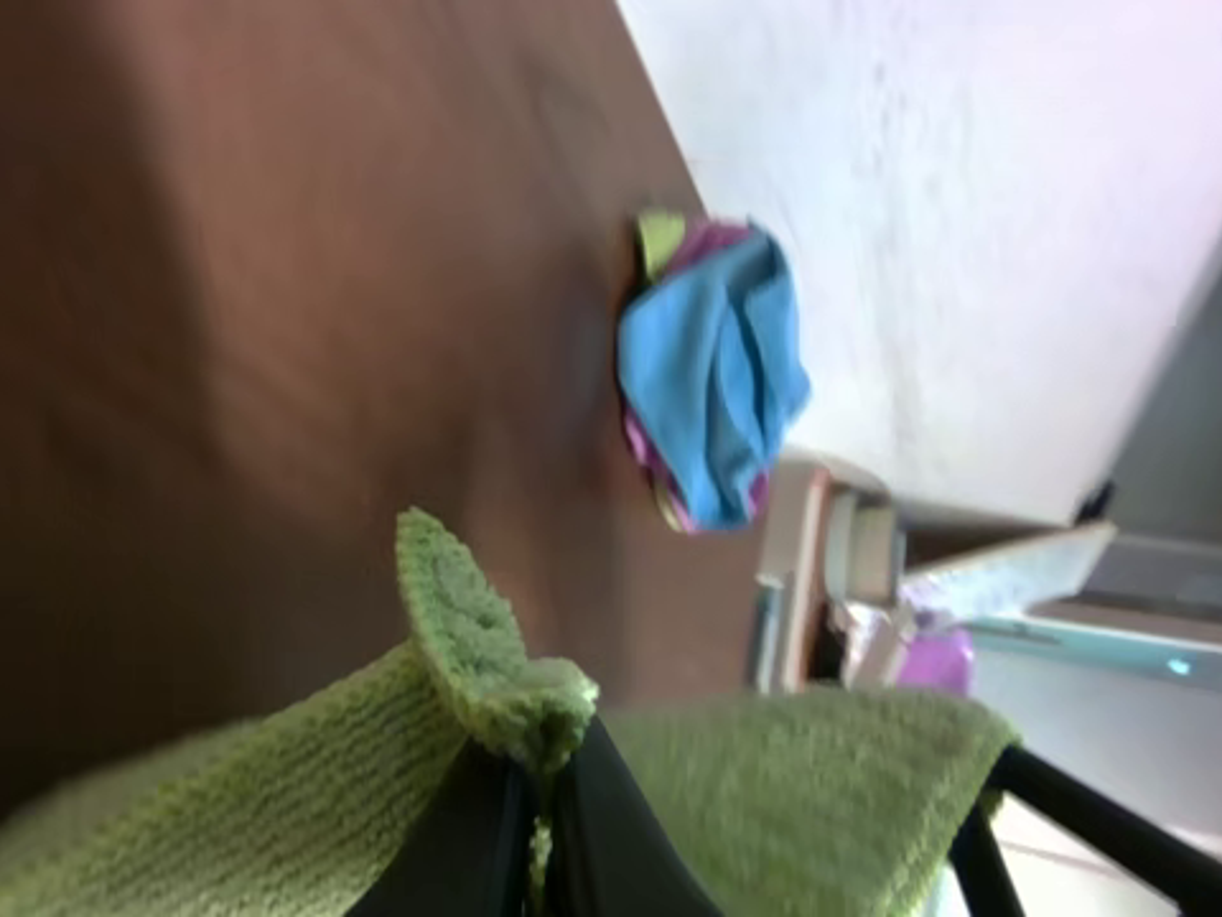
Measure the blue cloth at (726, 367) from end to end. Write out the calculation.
Real size ~ 13.6 cm
Edges: (676, 277), (776, 457)
Size in the image = sqrt((776 - 676)**2 + (457 - 277)**2) = 206 px
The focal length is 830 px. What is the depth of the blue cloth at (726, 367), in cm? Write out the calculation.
Distance from the camera = focal length * real size / size in the image = 830 * 13.6 / 206 = 54.8 cm
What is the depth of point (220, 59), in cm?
23.7
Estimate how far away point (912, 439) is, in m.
1.110
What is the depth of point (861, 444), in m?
1.161
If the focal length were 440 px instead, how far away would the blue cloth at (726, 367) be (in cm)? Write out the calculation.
Distance from the camera = focal length * real size / size in the image = 440 * 13.6 / 206 = 29.0 cm
